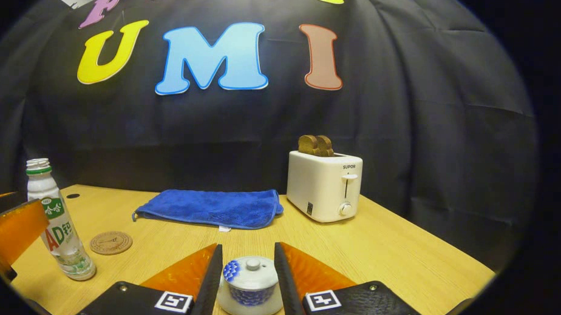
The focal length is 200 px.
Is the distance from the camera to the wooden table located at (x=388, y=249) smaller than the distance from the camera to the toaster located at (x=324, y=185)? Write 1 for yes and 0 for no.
1
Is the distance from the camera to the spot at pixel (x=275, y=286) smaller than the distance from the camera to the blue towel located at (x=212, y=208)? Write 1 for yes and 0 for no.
1
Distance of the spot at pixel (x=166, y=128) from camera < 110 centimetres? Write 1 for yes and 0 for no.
1
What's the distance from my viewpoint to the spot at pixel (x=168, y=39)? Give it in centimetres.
48.6 centimetres
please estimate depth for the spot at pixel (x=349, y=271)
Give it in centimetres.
24.4 centimetres
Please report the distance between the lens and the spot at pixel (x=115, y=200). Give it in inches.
17.4 inches
